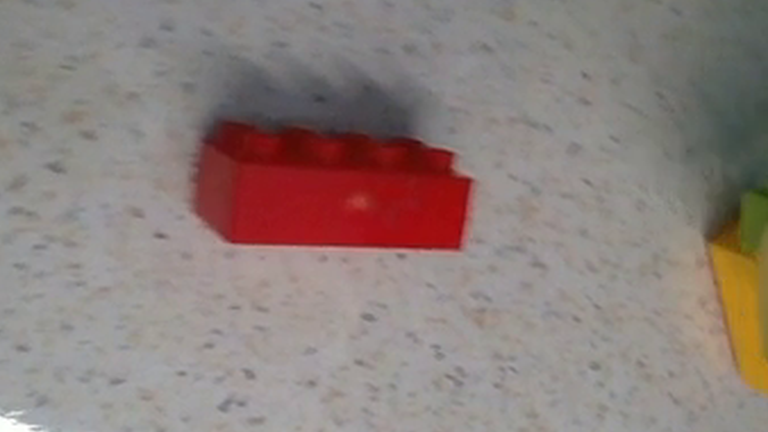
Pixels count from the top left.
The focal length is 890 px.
[request] Which way along the image's horizontal axis does the yellow brick at column 737, row 271 need to go to meet the long red plastic brick at column 291, row 187? Reply with left or right.
[reply] left
[request] On the screen, to get to the yellow brick at column 737, row 271, which vertical direction does the long red plastic brick at column 291, row 187 need to take?
[reply] down
[request] Looking at the yellow brick at column 737, row 271, would the long red plastic brick at column 291, row 187 have to come closer to the camera or go farther from it to end up there?
[reply] farther
[request] Would a 60 mm gap between the fingers be too small for the long red plastic brick at column 291, row 187?
[reply] No.
